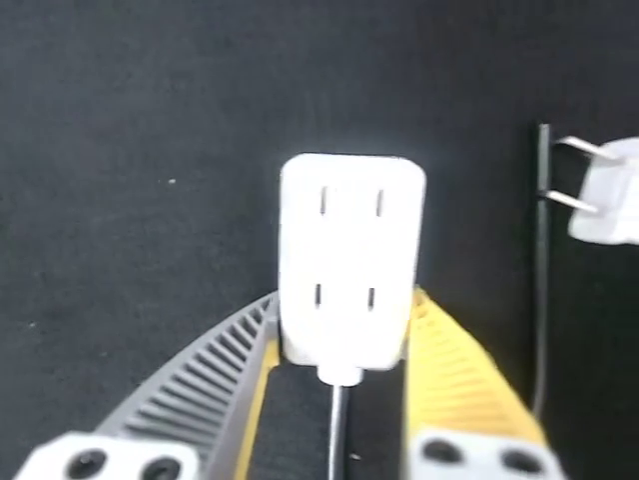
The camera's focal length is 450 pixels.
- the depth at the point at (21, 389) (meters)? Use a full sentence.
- Along the camera's viewing axis, the point at (21, 389) is 0.121 m out.
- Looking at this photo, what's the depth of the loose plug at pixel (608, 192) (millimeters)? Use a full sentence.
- Relative to the camera, the loose plug at pixel (608, 192) sits at a depth of 96 mm.
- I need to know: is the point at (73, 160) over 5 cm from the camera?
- yes
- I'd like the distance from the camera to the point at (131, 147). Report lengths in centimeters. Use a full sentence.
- Along the camera's viewing axis, the point at (131, 147) is 10.6 cm out.
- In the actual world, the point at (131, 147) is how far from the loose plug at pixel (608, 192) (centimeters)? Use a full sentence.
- A string stretched from the point at (131, 147) to the loose plug at pixel (608, 192) would measure 10.5 cm.
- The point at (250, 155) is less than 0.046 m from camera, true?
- no
